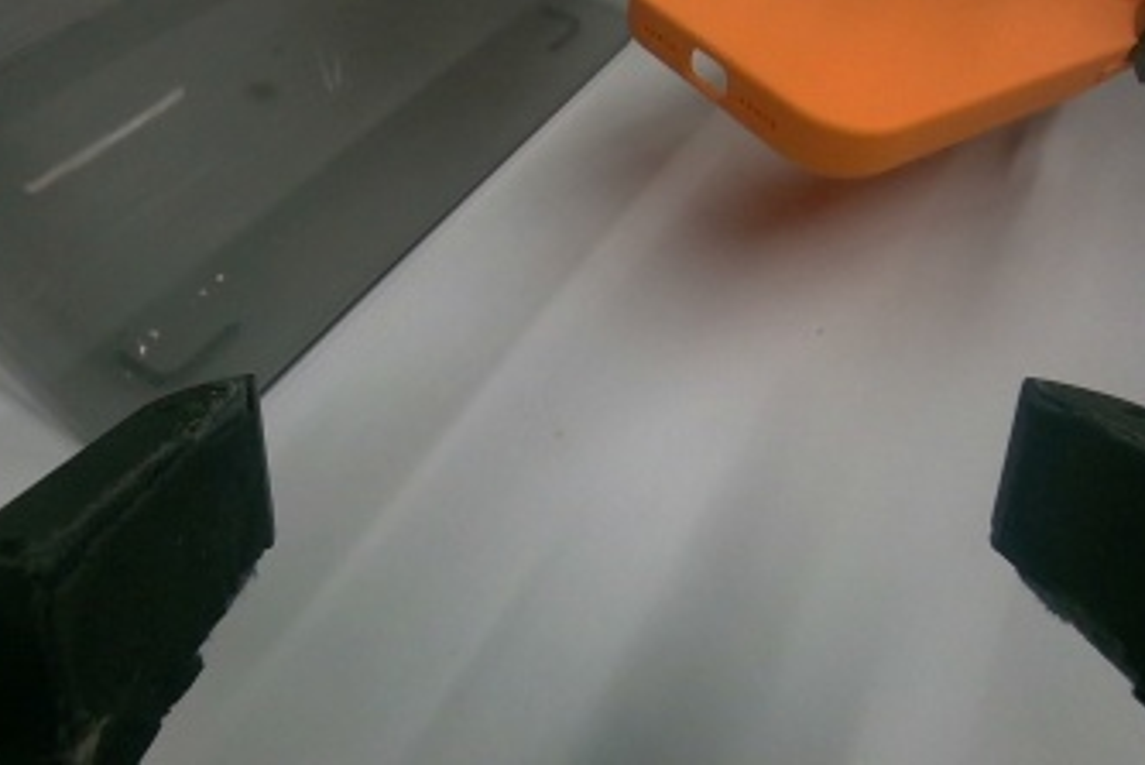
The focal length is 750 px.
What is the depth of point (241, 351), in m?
0.178
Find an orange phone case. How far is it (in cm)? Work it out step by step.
Pixel: (872, 49)
Edges: (663, 60), (1126, 60)
Size in the image = 1126 − 663 = 463 px
Actual size ≈ 10.6 cm
Distance = focal length × actual size / size in the image = 750 × 10.6 / 463 = 17.2 cm
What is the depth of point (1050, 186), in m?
0.230
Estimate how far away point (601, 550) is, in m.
0.155
